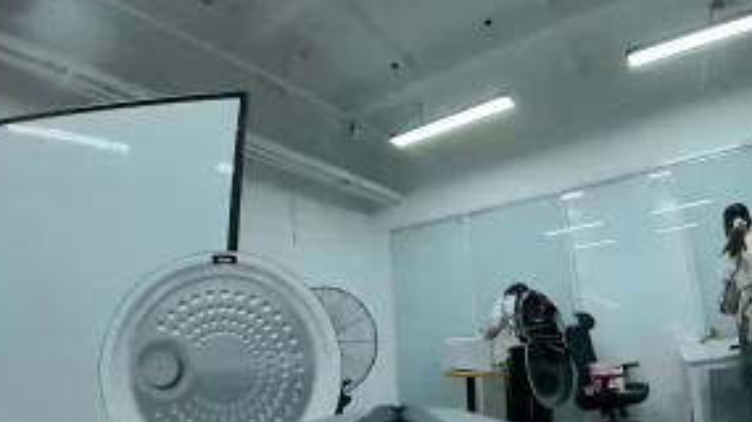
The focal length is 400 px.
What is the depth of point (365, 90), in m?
4.369
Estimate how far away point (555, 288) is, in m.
3.723
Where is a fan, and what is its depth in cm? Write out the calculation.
Position in the image: (354, 328)
Edge pixels: (339, 288), (361, 383)
Apparent size = √((361 − 339)² + (383 − 288)²) = 98 px
Actual size ≈ 69.3 cm
Depth = focal length × actual size ÷ apparent size = 400 × 69.3 ÷ 98 = 282.9 cm
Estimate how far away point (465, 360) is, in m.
3.078
